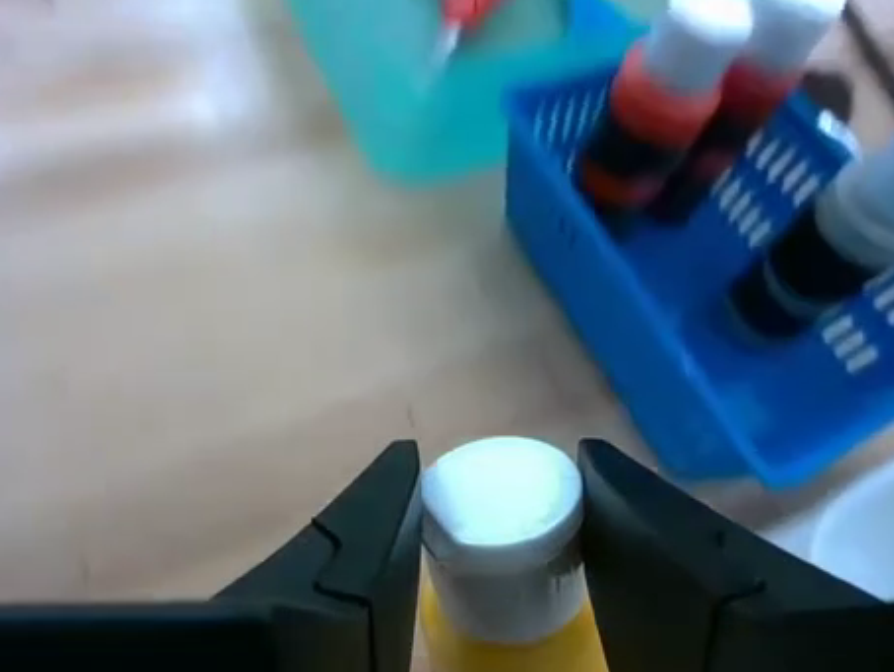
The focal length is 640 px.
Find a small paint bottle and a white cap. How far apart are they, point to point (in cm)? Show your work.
Small paint bottle: at (666, 85), depth ≈ 18.9 cm
White cap: at (698, 36), depth ≈ 17.5 cm
Gap in the image plane ≈ 0.8 cm
Depth gap = 18.9 - 17.5 = 1.4 cm
Straight-line distance = √(gap in the image plane² + depth gap²) = √(0.8² + 1.4²) = 1.6 cm
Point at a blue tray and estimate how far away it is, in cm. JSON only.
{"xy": [812, 381], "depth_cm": 24.7}
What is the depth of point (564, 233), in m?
0.209
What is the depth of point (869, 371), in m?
0.232
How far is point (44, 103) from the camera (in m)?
0.252
